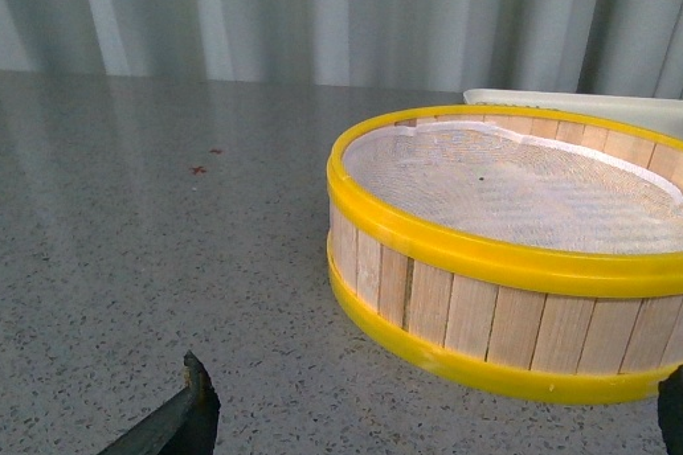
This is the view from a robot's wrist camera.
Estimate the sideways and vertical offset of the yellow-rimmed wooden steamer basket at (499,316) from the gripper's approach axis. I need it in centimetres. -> 3.3 to the right and 3.8 down
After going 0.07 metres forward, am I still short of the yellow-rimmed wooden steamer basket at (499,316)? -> Yes.
